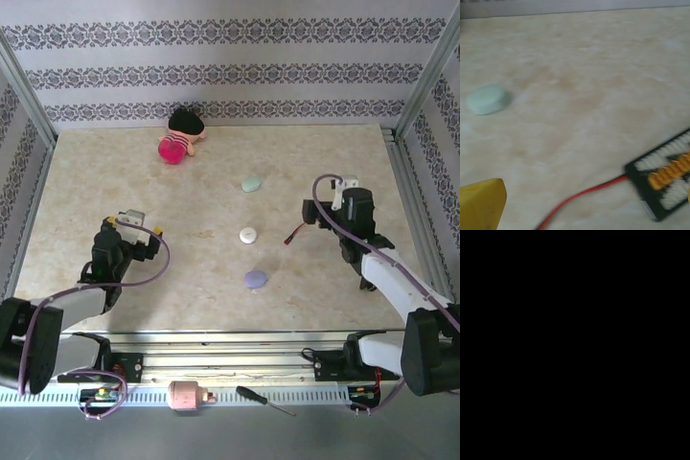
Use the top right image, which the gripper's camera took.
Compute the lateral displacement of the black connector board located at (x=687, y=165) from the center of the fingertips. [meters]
0.102 meters right
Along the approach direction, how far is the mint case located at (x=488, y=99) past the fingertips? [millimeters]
About 194 millimeters
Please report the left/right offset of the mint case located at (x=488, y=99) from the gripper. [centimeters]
16.0 centimeters left
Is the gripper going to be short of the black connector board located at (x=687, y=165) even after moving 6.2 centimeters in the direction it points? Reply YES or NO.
YES
